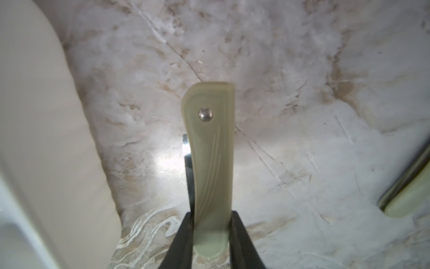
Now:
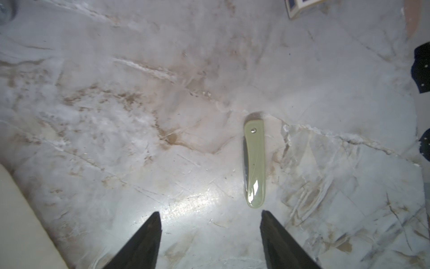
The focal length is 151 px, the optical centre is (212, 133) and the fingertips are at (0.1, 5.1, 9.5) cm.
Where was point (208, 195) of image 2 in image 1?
[337, 182]
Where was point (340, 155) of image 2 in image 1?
out of view
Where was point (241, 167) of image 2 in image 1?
[401, 166]
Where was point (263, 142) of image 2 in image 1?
out of view
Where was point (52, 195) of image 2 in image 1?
[122, 110]
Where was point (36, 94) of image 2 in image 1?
out of view
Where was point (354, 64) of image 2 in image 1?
out of view
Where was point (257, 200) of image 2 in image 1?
[403, 210]
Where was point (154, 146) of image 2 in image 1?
[310, 92]
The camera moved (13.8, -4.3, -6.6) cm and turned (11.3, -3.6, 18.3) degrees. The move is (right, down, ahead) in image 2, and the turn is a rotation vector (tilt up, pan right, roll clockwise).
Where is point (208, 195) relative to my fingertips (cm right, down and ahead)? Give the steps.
Same point in image 1: (337, 182)
Lens distortion: small
With the camera's turn undone = (337, 182) rotated by (-11.3, 3.6, -18.3) degrees = (378, 171)
Shift in x = 378 - 208 = 170 px
Pixels from centre = 378 - 212 = 166 px
Depth = (focal length * move right - pixels from centre * move ahead) / shift = (151 * 13.8 - 166 * (-6.6)) / 170 = (2083.8 - (-1095.6)) / 170 = 3179.4 / 170 = 18.7 cm
Right of the camera ≈ -0.4 cm
Down from the camera ≈ 7.1 cm
Offset = (right, down, depth) - fingertips = (-0.4, 7.1, 18.7) - (0.1, 5.1, 9.5) = (-0.5, 2.0, 9.2) cm
Between the fingers? no
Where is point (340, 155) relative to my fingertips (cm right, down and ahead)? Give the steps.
Same point in image 1: out of view, so can't triangulate
Estimated depth ≈ 18.0 cm
Right of the camera ≈ 15.4 cm
Down from the camera ≈ 2.4 cm
Offset = (right, down, depth) - fingertips = (15.4, 2.4, 18.0) - (0.1, 5.1, 9.5) = (15.3, -2.7, 8.5) cm
Between the fingers? no
